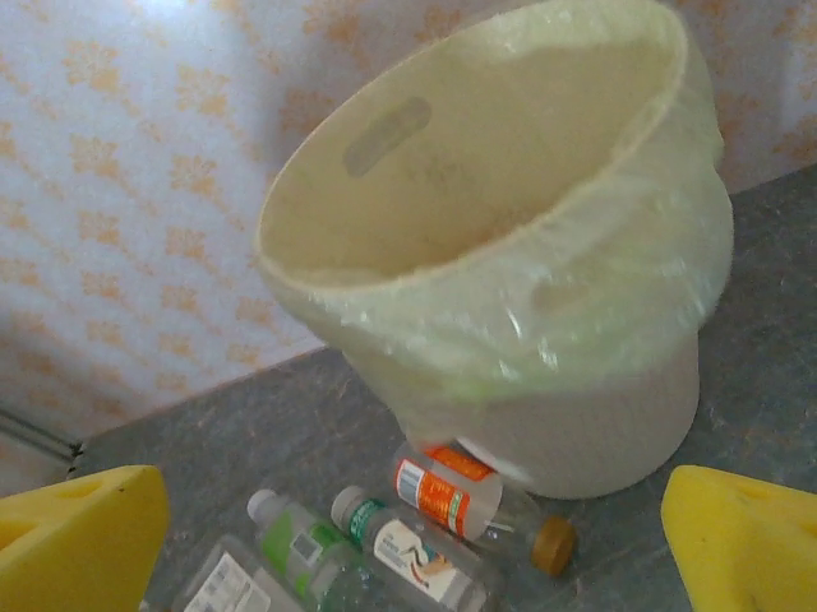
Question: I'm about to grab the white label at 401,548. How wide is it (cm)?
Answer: 2.8 centimeters

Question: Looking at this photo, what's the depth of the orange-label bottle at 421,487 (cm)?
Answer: 41.9 centimeters

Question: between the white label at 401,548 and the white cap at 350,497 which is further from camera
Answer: the white cap

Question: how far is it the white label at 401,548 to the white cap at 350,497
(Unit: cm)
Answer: 8.5 centimeters

